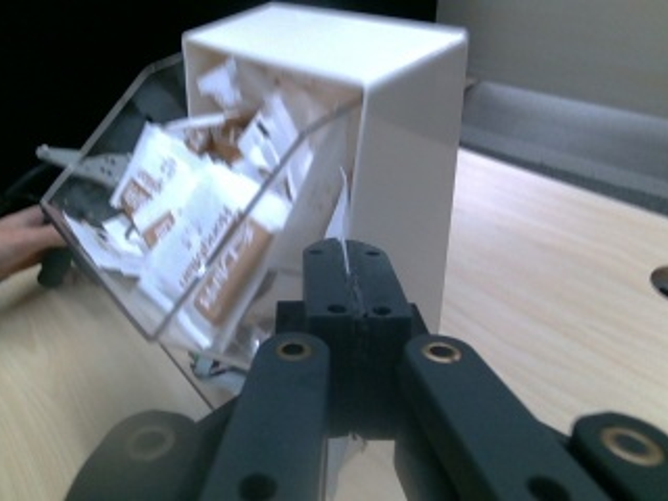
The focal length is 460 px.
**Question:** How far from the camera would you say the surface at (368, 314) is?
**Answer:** about 81 mm

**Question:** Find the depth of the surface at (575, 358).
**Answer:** about 359 mm

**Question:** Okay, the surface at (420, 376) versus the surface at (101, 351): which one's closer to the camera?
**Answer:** the surface at (420, 376)

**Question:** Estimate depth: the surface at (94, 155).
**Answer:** about 235 mm

